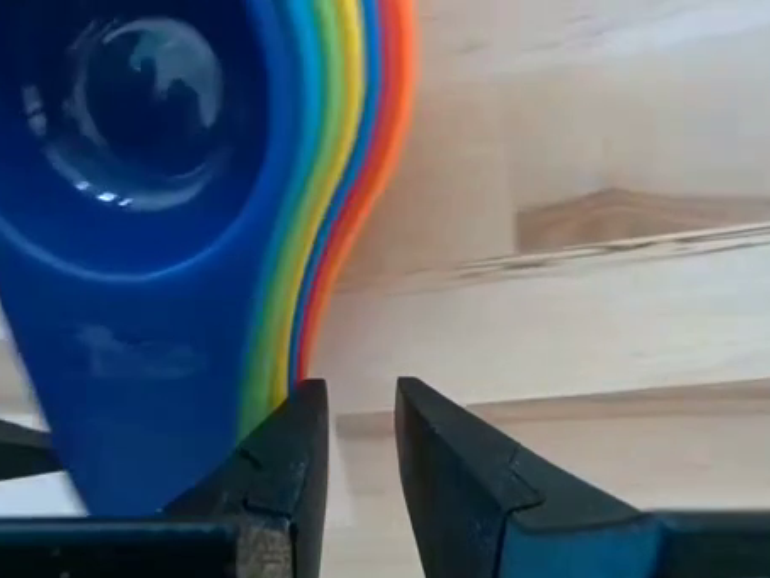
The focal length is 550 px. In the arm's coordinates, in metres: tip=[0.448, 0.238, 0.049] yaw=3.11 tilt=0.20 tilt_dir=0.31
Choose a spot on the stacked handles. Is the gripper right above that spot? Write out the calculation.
Stacked handles: pixel (267, 394)
Spot straight below the gripper: (387, 298)
Offset right in the picture ≈ -0.017 m
Offset up in the picture ≈ 0.007 m, ignoring height (the point only appears below the landing spot because of the viewpoint)
Picture right, in the arm's axes = (cos(yaw), sin(yaw)) = (cos(3.11), sin(3.11)) = (-1.000, 0.032)
Picture up, in the arm's axes = (-sin(yaw), cos(yaw)) = (-0.032, -1.000)
Move = offset right * picture right + offset up * picture up = -0.017 * (-1.000, 0.032) + 0.007 * (-0.032, -1.000) = (0.017, -0.008) m
Goal = tip + move = (0.448, 0.238) + (0.017, -0.008) = (0.465, 0.230) m
Length of the move = sqrt(0.017^2 + (-0.008)^2) = 0.019 m
Lined up (within 0.02 m)? 0.019 < 0.02, so yes
